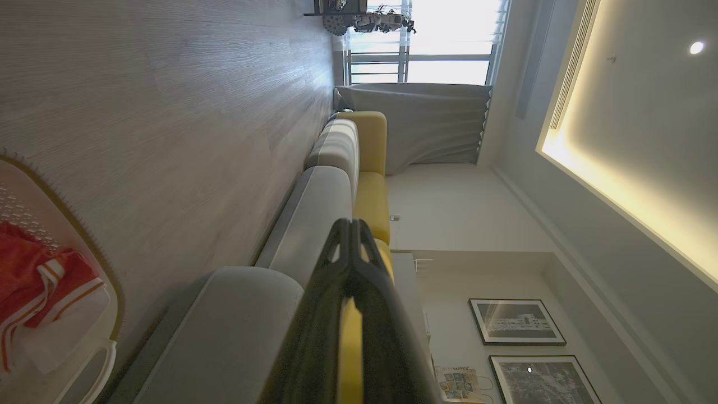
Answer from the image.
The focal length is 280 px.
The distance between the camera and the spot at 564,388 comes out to 1.8 m.
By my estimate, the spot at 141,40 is 0.6 m from the camera.
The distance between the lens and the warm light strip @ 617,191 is 2.4 m.
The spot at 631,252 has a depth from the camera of 2.1 m.
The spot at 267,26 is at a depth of 1.3 m.
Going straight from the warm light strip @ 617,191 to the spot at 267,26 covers 3.1 m.
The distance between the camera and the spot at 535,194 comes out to 3.3 m.
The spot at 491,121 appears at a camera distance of 3.9 m.
